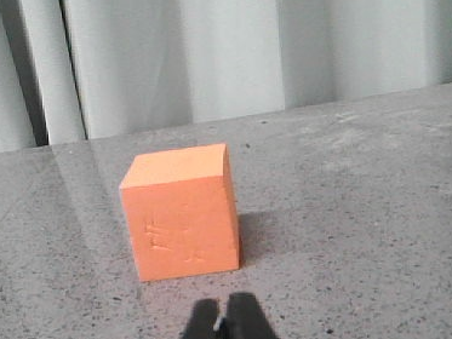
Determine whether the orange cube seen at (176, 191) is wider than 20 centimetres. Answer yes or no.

No

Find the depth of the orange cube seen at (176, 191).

333 millimetres

